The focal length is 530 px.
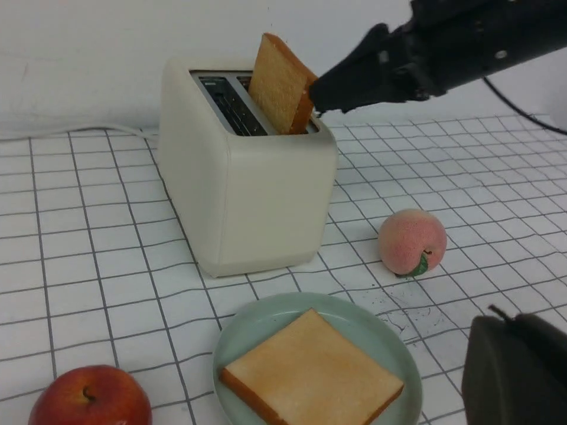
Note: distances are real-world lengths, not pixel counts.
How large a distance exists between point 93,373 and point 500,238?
22.48 inches

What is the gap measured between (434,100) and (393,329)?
591 millimetres

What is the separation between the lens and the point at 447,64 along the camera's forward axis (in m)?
0.360

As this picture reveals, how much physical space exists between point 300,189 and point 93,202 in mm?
273

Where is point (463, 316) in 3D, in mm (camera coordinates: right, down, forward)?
(201, 116, 589)

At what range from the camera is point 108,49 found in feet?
2.340

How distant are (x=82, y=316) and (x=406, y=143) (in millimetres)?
627

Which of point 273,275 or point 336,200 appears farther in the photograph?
point 336,200

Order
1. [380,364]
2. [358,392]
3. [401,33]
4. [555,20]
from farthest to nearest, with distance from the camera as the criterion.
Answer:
[380,364]
[358,392]
[401,33]
[555,20]

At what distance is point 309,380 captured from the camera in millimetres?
434

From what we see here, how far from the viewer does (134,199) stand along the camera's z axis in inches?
25.62

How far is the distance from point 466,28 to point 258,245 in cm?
27.8

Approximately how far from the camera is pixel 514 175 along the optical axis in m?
0.904

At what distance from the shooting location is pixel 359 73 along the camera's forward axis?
1.329 ft

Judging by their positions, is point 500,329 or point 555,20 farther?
point 555,20

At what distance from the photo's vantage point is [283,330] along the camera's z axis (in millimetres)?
482

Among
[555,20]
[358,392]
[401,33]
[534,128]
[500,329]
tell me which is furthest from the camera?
[534,128]

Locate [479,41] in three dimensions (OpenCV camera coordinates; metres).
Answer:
(0.125, -0.110, 0.341)

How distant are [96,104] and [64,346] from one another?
1.320ft

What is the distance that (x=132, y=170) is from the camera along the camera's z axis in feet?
2.304

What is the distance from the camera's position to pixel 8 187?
62.8cm

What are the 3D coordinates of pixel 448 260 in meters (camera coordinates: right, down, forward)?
(0.209, 0.060, 0.670)
